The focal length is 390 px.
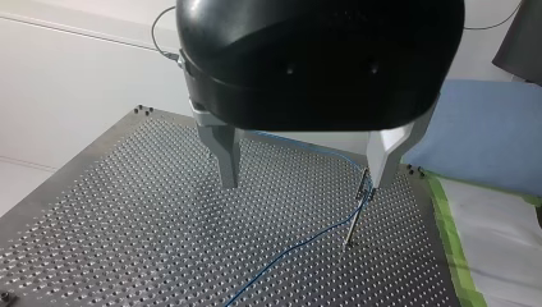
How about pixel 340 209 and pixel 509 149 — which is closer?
pixel 340 209

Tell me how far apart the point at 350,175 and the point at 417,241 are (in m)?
0.244

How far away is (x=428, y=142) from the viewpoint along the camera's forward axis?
1.289 metres

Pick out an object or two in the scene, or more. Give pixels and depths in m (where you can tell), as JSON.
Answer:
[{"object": "blue cloth", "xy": [486, 134], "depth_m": 1.280}, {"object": "thin blue cable", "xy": [261, 273]}, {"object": "slim post", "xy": [353, 216]}, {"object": "perforated table", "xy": [128, 224], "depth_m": 0.685}]

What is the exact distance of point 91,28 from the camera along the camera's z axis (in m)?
1.522

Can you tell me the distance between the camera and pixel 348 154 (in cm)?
108.3

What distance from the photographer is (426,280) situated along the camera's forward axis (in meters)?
0.701

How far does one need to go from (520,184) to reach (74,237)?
3.890 feet

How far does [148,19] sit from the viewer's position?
1.684 metres

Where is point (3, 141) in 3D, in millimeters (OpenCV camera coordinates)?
(-1272, -114, 1817)

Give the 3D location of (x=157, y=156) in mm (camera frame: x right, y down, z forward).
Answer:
(-270, -21, 893)

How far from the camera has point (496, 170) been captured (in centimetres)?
120.0

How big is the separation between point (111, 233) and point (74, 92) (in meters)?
1.203

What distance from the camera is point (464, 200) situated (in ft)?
3.227

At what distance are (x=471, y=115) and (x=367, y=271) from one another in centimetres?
88.7

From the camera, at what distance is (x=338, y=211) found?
0.836 meters

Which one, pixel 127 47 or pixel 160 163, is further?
pixel 127 47

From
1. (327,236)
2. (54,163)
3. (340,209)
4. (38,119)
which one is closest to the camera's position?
(327,236)
